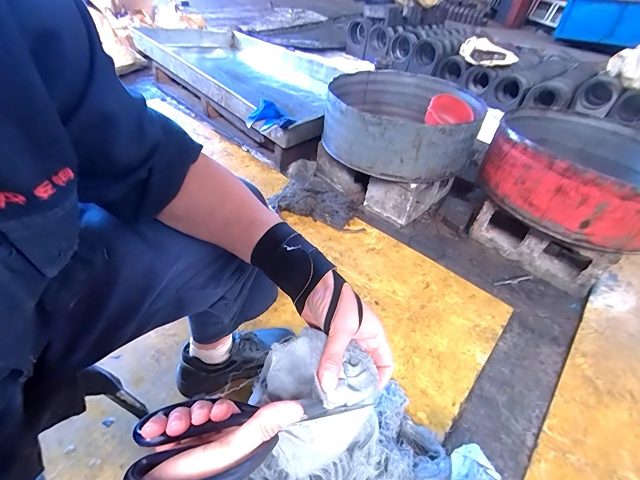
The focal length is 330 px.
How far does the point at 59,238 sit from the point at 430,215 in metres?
1.158

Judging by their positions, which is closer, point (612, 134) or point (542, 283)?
point (542, 283)

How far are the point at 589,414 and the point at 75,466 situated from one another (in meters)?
1.050

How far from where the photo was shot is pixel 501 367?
809mm

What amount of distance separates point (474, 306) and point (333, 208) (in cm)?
56.0

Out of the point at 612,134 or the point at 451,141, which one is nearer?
the point at 451,141

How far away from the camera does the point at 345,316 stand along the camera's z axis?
0.314m

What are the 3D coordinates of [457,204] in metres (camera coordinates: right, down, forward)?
(0.512, -0.133, 1.224)

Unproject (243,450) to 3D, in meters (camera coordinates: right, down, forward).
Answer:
(-0.049, 0.136, 0.213)

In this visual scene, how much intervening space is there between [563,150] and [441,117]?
1.495ft

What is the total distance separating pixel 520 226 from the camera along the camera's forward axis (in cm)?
108.6

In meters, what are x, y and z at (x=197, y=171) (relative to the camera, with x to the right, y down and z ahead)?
(-0.131, -0.073, 0.348)

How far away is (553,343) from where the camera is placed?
34.32 inches

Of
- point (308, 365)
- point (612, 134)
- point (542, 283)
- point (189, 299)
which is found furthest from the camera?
point (612, 134)

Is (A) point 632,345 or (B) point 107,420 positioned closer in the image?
(B) point 107,420

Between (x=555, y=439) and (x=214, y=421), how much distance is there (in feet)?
2.529

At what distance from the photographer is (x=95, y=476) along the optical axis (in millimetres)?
579

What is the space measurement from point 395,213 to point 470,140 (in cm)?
33.8

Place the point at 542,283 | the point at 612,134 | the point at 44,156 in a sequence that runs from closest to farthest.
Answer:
the point at 44,156 < the point at 542,283 < the point at 612,134

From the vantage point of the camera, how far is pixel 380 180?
115.6 cm

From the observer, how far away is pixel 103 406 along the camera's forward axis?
2.136ft

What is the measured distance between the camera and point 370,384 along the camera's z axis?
0.317 m

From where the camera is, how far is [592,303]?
97.0 cm
